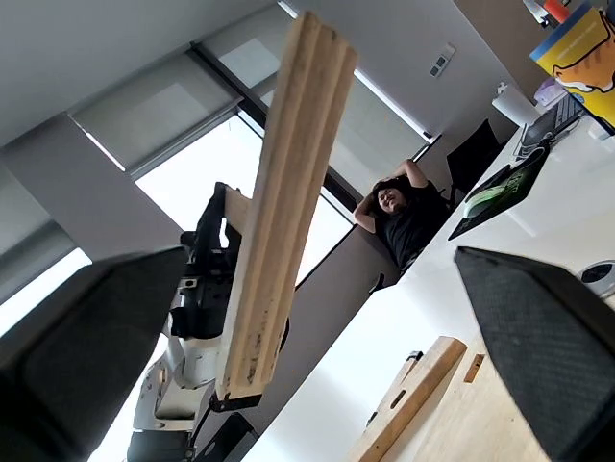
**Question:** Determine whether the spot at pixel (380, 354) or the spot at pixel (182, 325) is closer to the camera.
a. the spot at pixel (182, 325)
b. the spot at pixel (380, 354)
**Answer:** a.

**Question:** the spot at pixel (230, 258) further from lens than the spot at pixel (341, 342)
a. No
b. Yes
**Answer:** a.

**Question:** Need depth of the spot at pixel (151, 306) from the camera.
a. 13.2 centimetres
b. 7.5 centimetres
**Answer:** b.

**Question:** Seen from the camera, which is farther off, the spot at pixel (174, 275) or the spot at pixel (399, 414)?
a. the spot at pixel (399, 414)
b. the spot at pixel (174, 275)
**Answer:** a.

